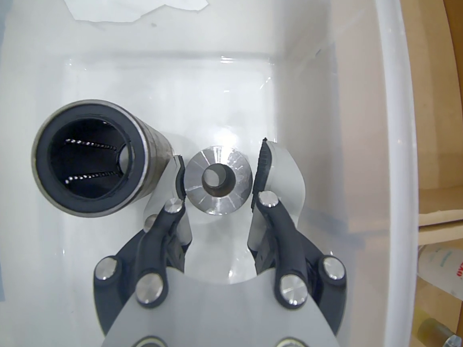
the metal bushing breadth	3.7 cm
